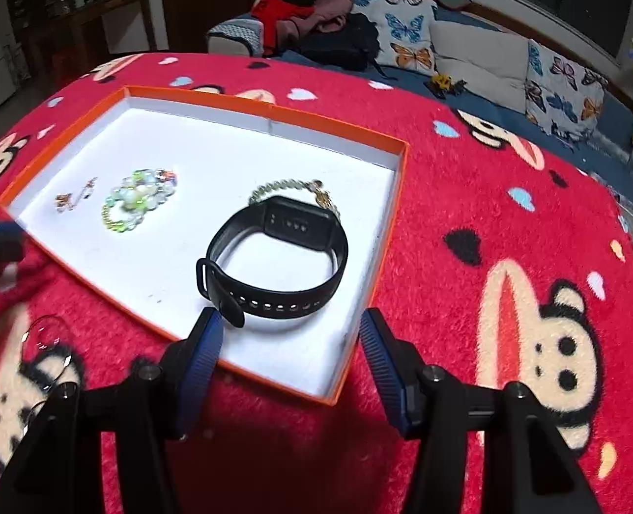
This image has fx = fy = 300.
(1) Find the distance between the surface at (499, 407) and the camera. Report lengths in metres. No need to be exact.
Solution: About 0.07 m from the camera.
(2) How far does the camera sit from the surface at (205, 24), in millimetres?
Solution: Close to 1700 mm.
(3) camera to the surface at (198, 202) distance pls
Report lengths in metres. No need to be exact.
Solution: 0.20 m from the camera.
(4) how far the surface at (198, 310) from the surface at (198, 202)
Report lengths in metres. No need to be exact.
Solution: roughly 0.08 m
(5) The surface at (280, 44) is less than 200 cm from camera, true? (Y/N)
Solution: Y.
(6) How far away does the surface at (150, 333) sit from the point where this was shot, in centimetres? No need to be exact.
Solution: Roughly 15 cm from the viewpoint.
